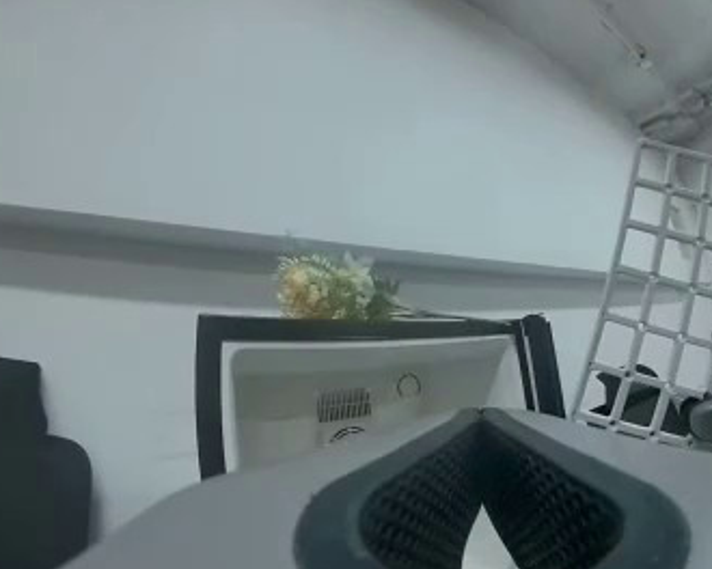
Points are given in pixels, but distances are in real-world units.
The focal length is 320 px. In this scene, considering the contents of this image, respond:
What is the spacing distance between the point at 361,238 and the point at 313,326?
61.2cm

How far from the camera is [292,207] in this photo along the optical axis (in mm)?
875

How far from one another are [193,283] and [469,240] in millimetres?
819

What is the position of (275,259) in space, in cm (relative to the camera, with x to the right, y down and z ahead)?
(-22.3, -6.6, 94.2)

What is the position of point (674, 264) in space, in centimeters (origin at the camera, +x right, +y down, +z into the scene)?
(226.4, -9.9, 160.4)

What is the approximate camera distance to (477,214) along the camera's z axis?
1073 mm

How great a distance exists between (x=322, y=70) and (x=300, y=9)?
0.32 metres

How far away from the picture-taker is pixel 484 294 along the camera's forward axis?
1.14 m

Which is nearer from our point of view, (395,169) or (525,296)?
(395,169)

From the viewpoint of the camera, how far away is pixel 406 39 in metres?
1.17

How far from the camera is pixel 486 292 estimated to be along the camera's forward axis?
44.95 inches

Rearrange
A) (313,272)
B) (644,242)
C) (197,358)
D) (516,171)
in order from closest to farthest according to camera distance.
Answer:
(197,358) → (313,272) → (516,171) → (644,242)

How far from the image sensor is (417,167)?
40.84 inches

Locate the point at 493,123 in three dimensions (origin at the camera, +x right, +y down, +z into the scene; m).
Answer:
(0.553, -0.706, 1.217)

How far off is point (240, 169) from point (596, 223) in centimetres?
157.2

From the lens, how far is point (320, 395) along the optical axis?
0.53m

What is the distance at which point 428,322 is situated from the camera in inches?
15.22

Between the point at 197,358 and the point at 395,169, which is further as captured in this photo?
the point at 395,169

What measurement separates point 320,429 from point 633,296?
1922mm

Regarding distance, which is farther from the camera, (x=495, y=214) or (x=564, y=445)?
(x=495, y=214)

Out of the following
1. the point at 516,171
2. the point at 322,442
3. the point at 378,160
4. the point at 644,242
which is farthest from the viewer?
the point at 644,242

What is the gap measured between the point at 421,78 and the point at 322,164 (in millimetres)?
618

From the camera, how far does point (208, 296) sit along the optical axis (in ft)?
2.85
